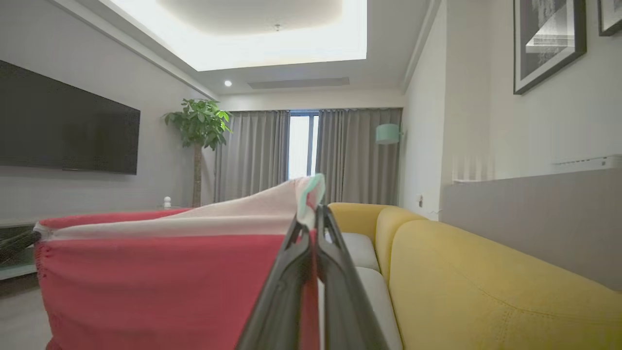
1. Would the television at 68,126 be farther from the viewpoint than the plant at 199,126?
no
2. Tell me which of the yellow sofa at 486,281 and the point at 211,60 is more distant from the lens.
the point at 211,60
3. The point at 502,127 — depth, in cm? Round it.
135 cm
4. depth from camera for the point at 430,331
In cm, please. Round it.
58 cm
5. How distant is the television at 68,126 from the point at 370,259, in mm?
2662 mm
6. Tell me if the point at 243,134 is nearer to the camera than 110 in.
no
